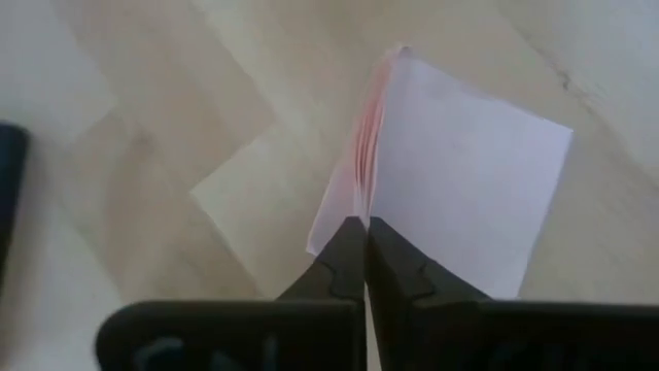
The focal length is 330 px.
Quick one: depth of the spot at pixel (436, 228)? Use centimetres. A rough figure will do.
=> 13 cm
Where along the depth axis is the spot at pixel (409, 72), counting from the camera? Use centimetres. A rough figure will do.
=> 13 cm
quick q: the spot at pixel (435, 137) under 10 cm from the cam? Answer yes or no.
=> No
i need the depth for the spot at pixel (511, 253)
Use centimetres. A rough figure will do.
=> 13 cm
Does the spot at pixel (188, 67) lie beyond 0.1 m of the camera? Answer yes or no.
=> Yes
